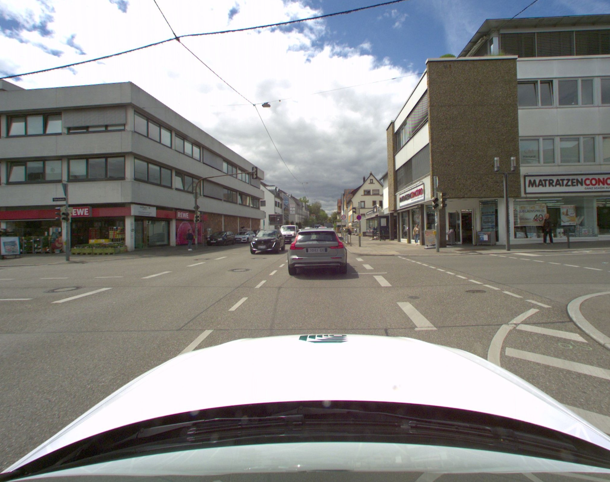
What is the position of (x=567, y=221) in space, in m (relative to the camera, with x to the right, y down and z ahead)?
(15.52, -1.11, 16.42)

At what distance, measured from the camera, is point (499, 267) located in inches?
356

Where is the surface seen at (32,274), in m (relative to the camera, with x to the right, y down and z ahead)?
(-10.38, 1.23, 11.74)

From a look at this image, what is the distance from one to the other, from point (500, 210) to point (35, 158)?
3308cm

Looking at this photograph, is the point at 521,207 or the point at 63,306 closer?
the point at 63,306

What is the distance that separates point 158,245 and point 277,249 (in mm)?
13263

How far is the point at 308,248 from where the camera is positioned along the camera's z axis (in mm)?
8391

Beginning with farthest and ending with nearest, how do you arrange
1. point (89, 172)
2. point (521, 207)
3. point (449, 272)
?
point (89, 172) → point (521, 207) → point (449, 272)

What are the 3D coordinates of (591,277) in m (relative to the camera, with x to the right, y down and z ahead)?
(7.17, 0.89, 7.00)

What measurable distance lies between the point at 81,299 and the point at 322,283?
5.54 meters

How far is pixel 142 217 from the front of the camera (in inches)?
933

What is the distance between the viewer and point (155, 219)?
82.1 ft

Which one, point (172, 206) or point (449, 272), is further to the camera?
point (172, 206)

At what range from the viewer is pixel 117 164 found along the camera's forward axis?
2539 cm

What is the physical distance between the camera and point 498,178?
15894mm

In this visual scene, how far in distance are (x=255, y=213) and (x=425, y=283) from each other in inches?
1704

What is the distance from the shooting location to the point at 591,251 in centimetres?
1236

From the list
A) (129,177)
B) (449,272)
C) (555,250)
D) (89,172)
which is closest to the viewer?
(449,272)

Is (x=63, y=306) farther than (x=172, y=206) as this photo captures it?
No

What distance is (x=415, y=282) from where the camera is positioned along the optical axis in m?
7.30

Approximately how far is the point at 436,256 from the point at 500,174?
7384 millimetres

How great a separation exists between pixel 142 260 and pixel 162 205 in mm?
9135

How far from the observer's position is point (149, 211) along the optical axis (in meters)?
23.7
